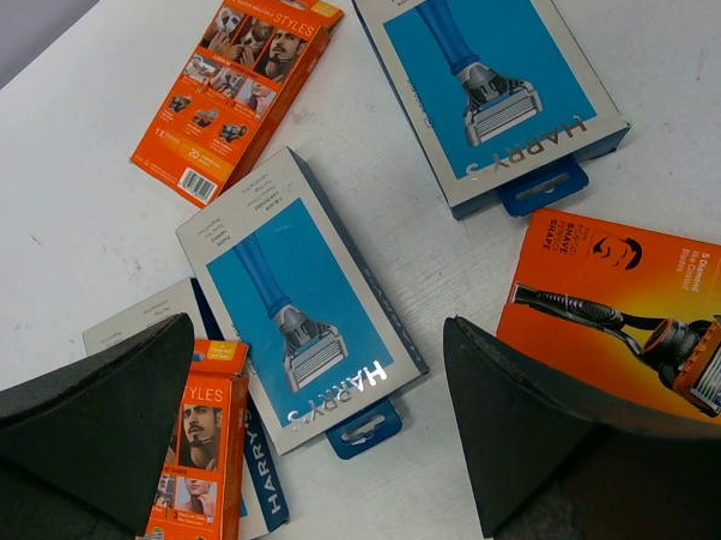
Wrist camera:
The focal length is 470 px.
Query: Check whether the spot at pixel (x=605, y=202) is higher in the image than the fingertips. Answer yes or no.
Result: Yes.
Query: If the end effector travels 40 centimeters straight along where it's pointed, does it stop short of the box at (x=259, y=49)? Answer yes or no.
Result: No
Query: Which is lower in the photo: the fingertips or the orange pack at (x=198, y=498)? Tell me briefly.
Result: In the photo, the orange pack at (x=198, y=498) appears lower than the fingertips.
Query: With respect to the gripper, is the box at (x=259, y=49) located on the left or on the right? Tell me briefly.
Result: For alignment with the box at (x=259, y=49), the direction of travel is left.
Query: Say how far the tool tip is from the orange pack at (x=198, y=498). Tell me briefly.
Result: The gap between the jaw tips and the orange pack at (x=198, y=498) is about 214 millimeters.
